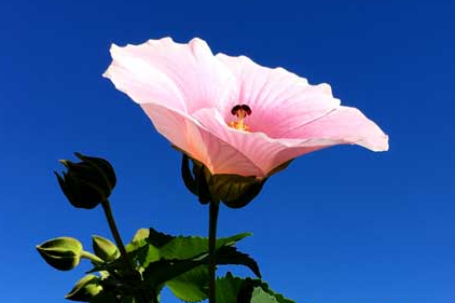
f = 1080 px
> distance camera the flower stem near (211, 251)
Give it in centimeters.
Somewhere near 44.1 cm.
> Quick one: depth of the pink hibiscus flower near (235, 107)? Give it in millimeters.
468 mm.
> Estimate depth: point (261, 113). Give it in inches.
Approximately 18.9 in.
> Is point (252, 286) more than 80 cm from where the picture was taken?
No.
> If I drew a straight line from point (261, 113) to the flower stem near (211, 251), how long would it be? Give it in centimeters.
Roughly 7.7 cm.
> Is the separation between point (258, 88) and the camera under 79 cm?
Yes.
